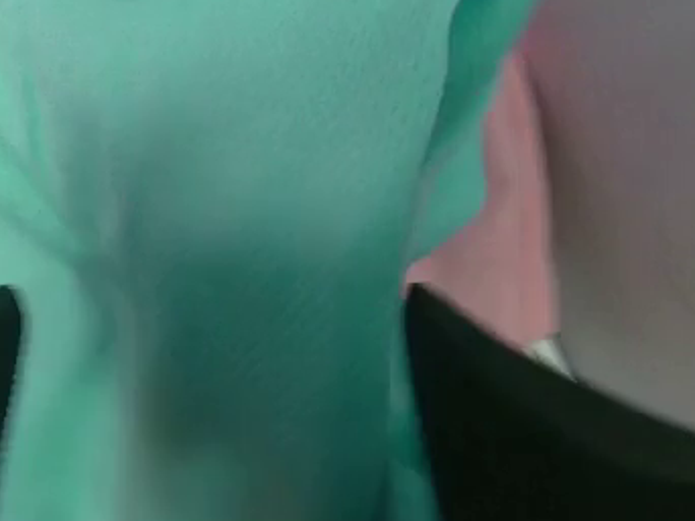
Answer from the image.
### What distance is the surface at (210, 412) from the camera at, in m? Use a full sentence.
Relative to the camera, the surface at (210, 412) sits at a depth of 0.152 metres.

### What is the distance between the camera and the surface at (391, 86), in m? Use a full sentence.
From the lens, the surface at (391, 86) is about 0.145 metres away.

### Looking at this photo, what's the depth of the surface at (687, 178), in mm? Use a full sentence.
From the lens, the surface at (687, 178) is about 240 millimetres away.

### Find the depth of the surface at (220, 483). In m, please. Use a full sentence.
The distance from the camera to the surface at (220, 483) is 0.154 metres.

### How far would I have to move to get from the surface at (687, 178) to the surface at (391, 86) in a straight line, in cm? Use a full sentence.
The estimated distance from the surface at (391, 86) to the surface at (687, 178) is 13.0 centimetres.

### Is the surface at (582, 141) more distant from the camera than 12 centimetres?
yes

